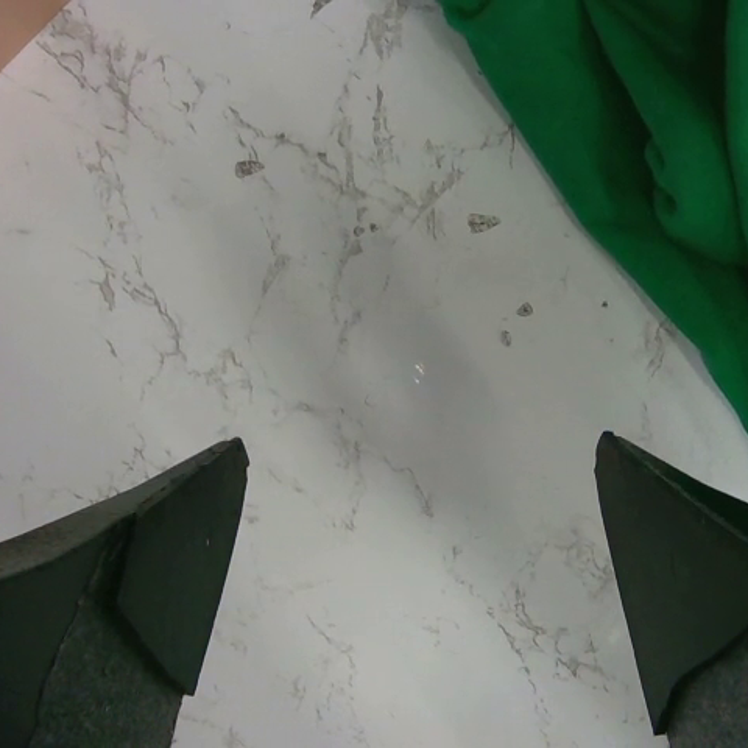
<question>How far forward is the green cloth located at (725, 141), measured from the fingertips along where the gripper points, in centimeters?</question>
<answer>6.8</answer>
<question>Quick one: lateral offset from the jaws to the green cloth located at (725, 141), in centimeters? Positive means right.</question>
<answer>8.0</answer>
